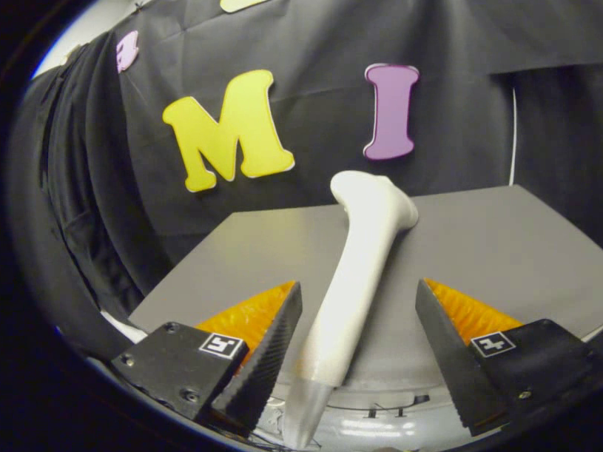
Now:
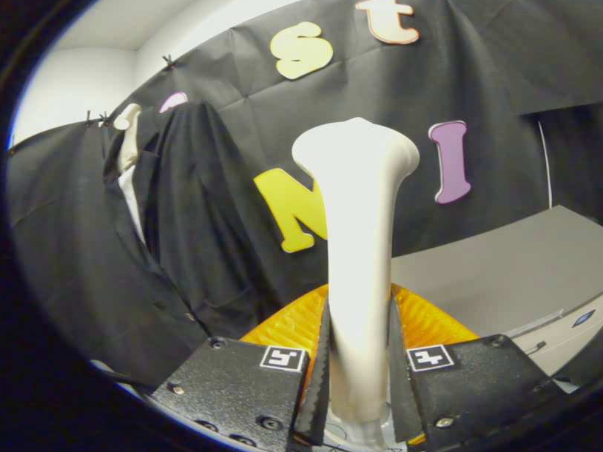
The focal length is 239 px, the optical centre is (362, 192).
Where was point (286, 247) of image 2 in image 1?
[190, 185]
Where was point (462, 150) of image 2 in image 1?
[408, 101]
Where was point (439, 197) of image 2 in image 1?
[368, 150]
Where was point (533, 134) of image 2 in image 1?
[504, 101]
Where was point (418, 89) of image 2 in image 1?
[363, 25]
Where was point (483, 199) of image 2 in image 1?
[428, 165]
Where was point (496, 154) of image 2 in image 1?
[449, 110]
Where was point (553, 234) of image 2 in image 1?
[495, 218]
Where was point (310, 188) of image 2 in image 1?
[217, 119]
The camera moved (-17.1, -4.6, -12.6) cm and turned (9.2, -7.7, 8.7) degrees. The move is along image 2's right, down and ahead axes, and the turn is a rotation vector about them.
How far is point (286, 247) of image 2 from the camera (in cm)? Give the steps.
Match in image 1: (190, 185)
Lens distortion: too large to triangulate
Depth ~ 75.4 cm
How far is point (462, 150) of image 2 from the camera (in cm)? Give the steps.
Match in image 1: (408, 101)
Lens distortion: too large to triangulate
Depth ~ 70.7 cm
